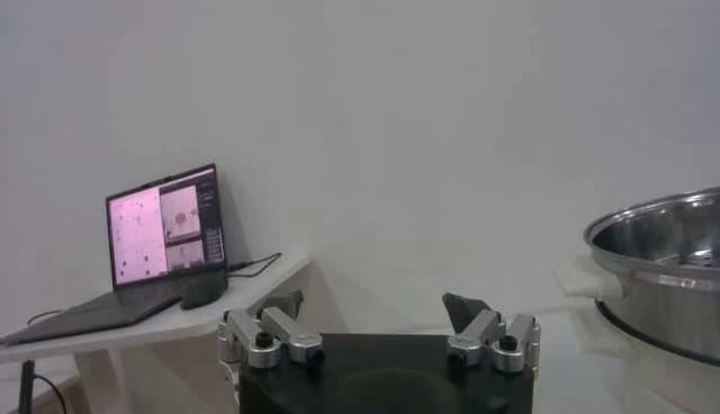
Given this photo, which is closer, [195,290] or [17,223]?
[195,290]

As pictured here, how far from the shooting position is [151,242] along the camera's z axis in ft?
3.010

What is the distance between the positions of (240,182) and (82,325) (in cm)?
40.9

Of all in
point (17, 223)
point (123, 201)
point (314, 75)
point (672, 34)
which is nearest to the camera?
point (672, 34)

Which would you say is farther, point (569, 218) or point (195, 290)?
point (569, 218)

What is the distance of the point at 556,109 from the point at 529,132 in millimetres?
59

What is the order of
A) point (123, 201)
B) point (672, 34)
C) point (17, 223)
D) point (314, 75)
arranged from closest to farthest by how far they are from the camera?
point (672, 34) < point (314, 75) < point (123, 201) < point (17, 223)

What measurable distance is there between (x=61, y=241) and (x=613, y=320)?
1.335m

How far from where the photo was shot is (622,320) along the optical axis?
0.338m

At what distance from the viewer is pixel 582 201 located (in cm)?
67.3

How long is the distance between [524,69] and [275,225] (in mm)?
611

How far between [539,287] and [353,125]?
0.492 m

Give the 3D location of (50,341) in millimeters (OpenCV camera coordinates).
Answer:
(-559, 237, 657)

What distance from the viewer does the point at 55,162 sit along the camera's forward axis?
40.90 inches

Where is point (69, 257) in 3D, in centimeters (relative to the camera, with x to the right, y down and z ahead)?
(-85.8, 14.1, 107.2)

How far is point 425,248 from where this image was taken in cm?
76.7

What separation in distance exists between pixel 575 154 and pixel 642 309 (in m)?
0.433

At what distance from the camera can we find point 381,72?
29.60 inches

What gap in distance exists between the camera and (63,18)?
3.176ft

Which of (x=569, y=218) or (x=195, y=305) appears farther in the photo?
(x=569, y=218)

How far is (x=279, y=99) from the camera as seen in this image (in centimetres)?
82.5

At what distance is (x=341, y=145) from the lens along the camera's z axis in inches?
31.28

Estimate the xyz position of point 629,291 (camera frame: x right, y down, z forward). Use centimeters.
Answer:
(23.1, 7.2, 31.6)
